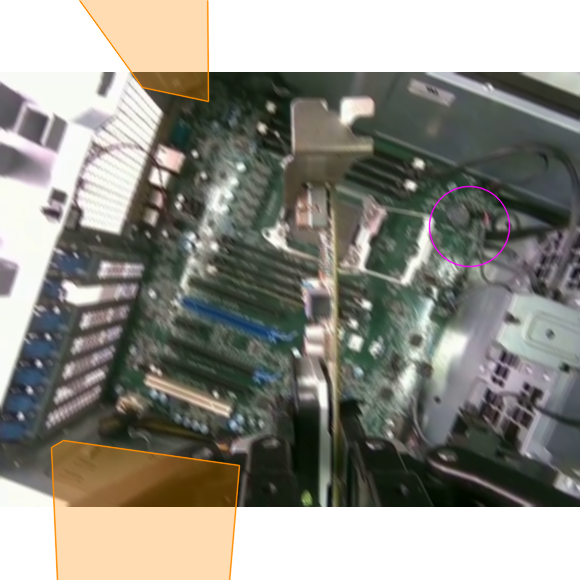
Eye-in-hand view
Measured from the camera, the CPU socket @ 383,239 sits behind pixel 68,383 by 70 mm.
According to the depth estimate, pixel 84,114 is 249 mm from the camera.
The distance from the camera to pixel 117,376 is 400 mm.
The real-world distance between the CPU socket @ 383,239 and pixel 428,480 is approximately 308 mm.
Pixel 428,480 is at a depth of 99 mm.
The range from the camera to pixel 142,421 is 373 mm.
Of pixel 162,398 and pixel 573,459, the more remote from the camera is pixel 162,398.
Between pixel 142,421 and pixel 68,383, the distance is 82 mm.
